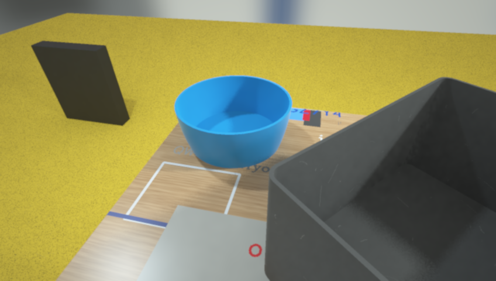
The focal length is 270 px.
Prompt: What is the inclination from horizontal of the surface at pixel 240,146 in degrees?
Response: 82°

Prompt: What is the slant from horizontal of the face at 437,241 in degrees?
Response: 0°

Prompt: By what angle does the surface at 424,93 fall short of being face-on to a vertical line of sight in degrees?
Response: 90°

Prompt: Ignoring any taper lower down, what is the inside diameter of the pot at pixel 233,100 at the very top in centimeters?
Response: 13 cm

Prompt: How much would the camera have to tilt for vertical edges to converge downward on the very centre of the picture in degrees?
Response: 52°

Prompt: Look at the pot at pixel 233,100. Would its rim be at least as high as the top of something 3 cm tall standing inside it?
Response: Yep

